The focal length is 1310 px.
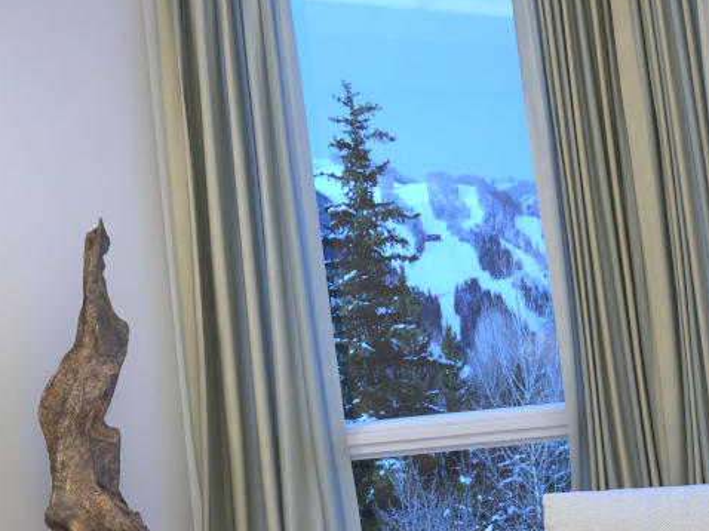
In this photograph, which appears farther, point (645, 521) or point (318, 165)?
point (318, 165)

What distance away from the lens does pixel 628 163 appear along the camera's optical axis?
3.21 m

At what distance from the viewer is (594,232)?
10.5 feet

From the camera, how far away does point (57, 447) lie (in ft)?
9.87

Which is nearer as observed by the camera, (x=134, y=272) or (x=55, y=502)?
(x=55, y=502)

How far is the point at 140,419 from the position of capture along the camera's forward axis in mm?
3330

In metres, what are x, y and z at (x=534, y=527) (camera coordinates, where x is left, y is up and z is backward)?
(-0.45, -0.65, -3.27)

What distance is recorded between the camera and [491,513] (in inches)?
129

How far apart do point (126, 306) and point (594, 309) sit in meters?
1.17

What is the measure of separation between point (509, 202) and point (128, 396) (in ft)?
3.55

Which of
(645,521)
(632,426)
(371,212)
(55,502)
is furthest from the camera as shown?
(371,212)

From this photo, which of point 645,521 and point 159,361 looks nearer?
point 645,521

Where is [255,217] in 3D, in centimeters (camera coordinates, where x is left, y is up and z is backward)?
(25, 12, -334)

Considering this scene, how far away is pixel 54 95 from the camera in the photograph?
3277mm

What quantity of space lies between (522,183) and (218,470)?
1068mm

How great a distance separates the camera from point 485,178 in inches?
133

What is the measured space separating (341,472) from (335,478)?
0.10 ft

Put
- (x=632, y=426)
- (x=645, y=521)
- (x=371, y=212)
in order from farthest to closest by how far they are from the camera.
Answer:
1. (x=371, y=212)
2. (x=632, y=426)
3. (x=645, y=521)

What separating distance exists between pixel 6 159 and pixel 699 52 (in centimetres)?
167

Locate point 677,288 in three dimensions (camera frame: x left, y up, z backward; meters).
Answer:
(-0.76, -0.05, -3.09)

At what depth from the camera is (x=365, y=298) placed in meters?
3.41

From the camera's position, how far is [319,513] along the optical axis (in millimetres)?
3298

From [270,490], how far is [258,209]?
703mm
